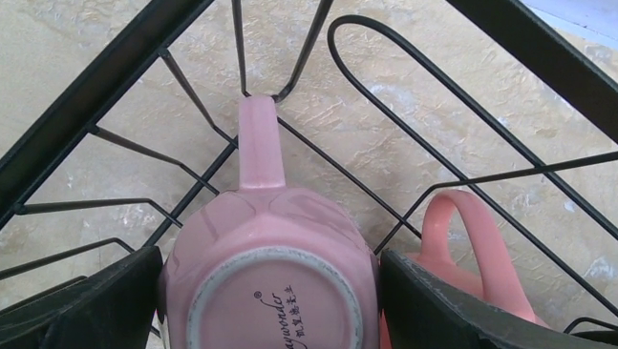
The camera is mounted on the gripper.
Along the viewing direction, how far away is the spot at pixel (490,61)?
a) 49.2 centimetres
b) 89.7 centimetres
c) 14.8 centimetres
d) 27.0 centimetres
d
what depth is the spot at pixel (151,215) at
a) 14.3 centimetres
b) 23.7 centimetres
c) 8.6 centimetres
b
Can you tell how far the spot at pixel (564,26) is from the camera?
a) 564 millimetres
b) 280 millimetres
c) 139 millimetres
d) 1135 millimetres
b
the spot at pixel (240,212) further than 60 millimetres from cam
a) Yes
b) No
a
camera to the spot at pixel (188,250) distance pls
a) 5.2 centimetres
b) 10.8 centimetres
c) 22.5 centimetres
b
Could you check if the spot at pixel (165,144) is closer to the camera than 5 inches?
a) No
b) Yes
a
